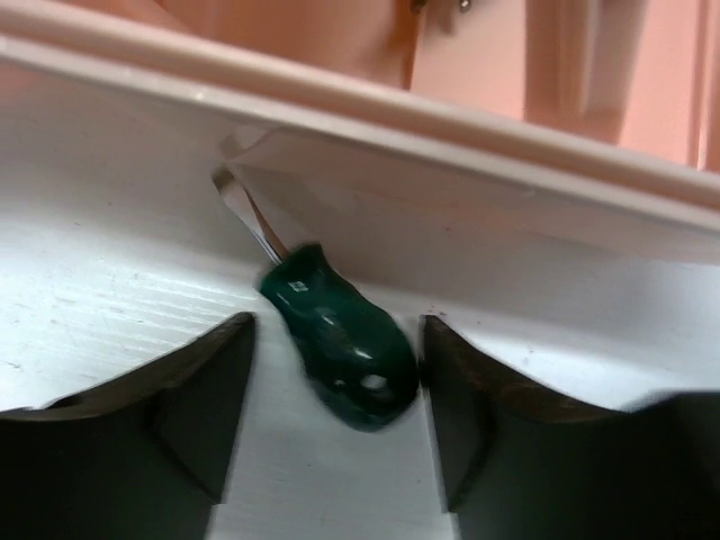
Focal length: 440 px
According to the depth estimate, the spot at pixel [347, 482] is 15.6 centimeters from the camera.
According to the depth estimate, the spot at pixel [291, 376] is 15.3 centimeters from the camera.
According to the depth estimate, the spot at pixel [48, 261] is 14.2 centimeters from the camera.
